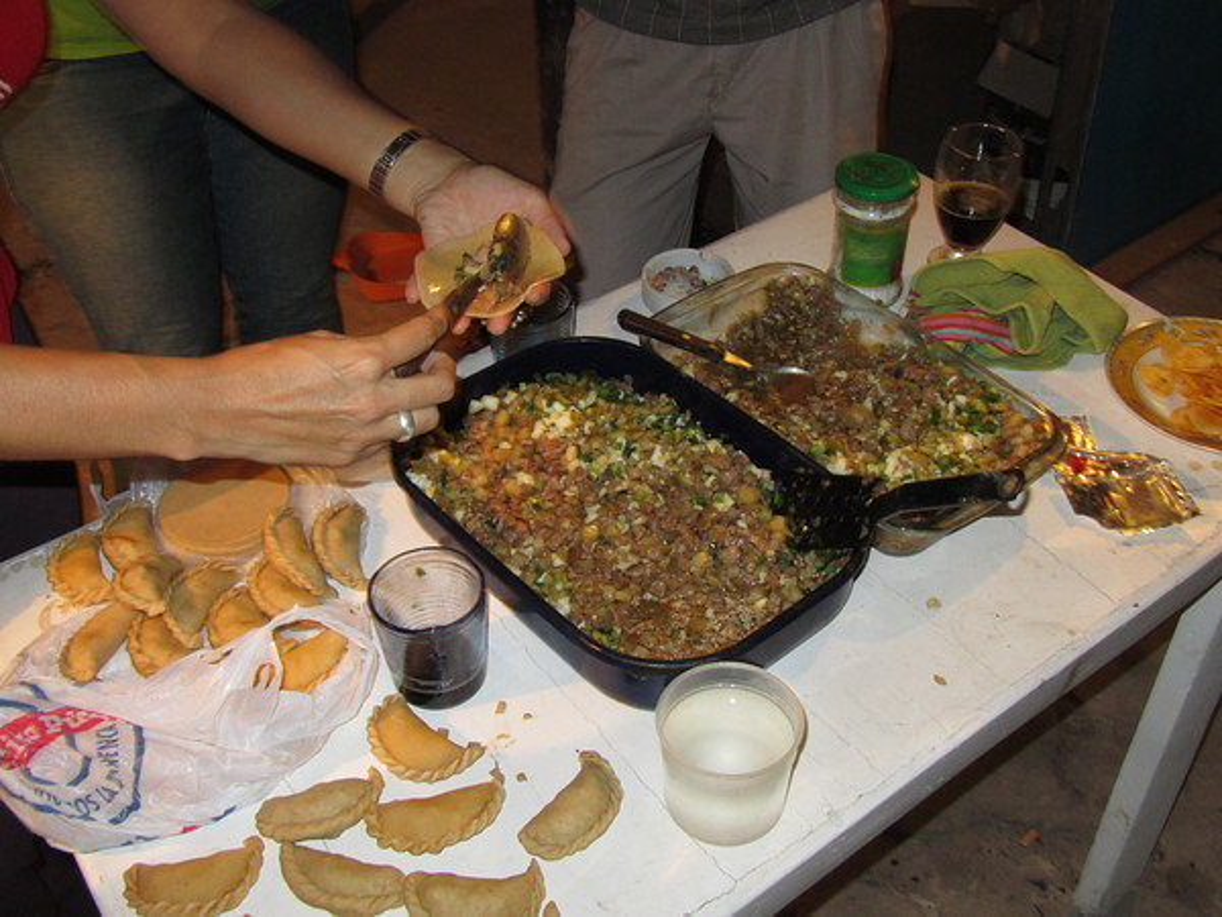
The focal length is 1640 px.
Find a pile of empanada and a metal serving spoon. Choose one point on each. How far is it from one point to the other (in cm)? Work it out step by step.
Pile of empanada: at (206, 583), depth ≈ 124.6 cm
Metal serving spoon: at (717, 353), depth ≈ 136.0 cm
Difference across the image ≈ 43.7 cm
Depth difference = 136.0 - 124.6 = 11.4 cm
Total distance = √(difference across the image² + depth difference²) = √(43.7² + 11.4²) = 45.2 cm
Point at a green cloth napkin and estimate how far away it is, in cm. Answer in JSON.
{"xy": [1017, 306], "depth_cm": 141.8}
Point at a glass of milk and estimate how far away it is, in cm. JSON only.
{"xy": [728, 750], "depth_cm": 111.3}
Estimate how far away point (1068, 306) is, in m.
1.42
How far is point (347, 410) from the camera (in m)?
1.15
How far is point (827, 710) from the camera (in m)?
1.18
